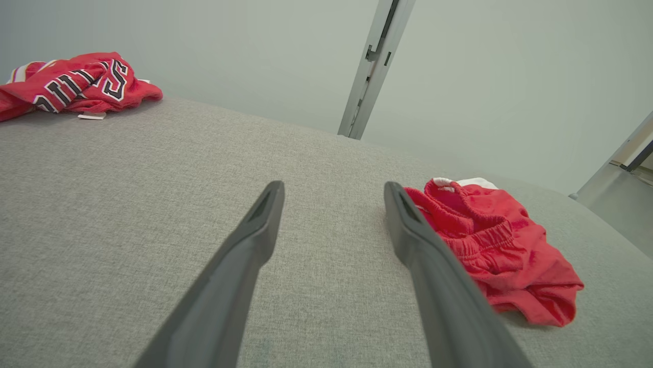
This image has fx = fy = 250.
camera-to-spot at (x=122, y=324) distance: 14.3 cm.
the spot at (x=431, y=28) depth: 61.1 cm.
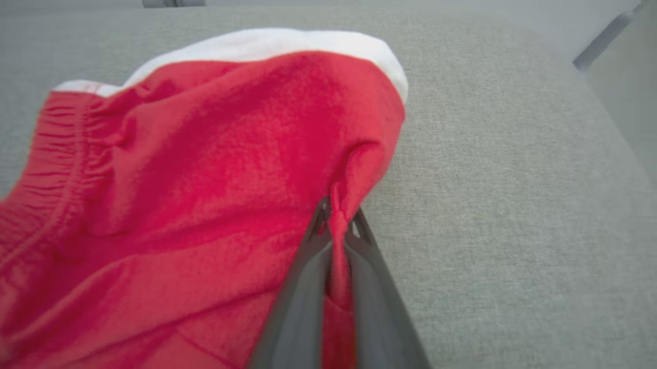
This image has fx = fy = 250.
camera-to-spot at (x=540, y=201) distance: 16.5 cm.
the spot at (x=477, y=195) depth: 16.2 cm.
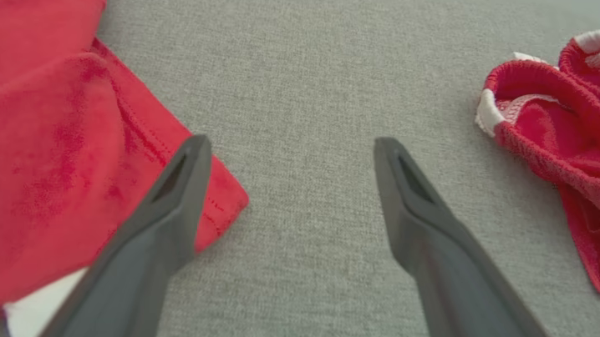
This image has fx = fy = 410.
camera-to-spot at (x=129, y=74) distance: 18.4 cm.
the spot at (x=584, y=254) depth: 18.5 cm.
